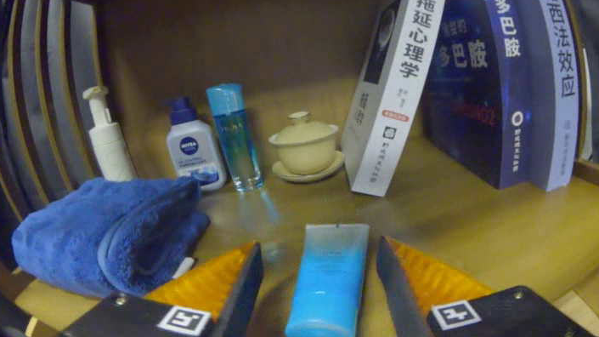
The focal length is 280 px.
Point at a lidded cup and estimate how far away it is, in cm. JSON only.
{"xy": [304, 144], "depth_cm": 28.6}
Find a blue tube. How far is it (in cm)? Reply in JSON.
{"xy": [327, 284], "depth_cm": 11.3}
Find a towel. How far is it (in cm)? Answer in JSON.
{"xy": [110, 233], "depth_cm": 12.1}
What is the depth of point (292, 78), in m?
0.37
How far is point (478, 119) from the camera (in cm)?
23.1
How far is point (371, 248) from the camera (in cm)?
17.2
